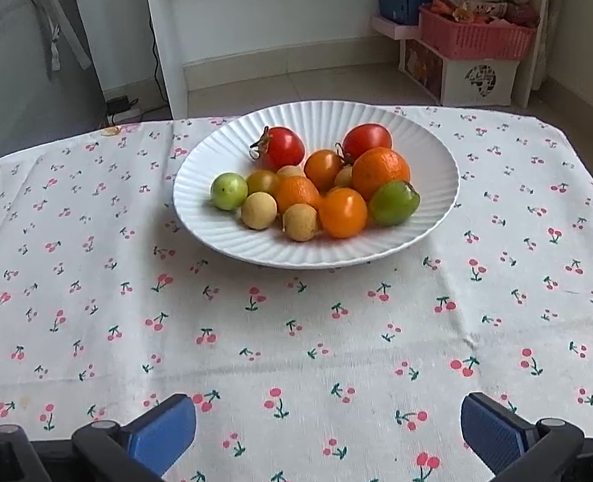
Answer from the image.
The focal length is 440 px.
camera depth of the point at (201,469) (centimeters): 21
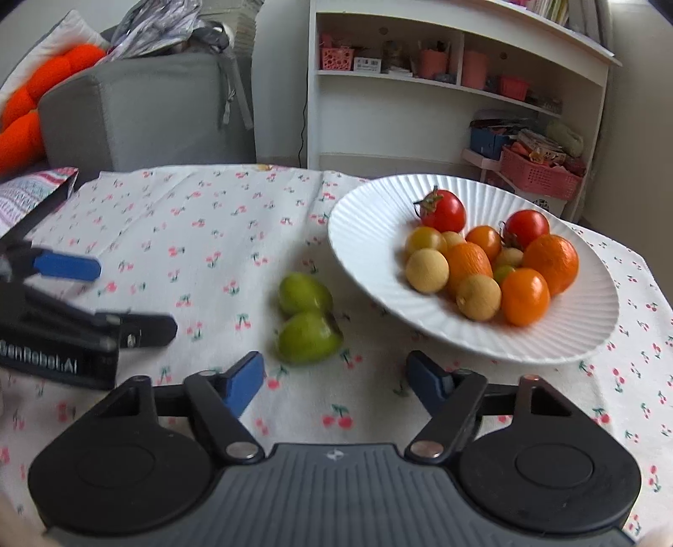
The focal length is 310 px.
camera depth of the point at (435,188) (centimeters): 22
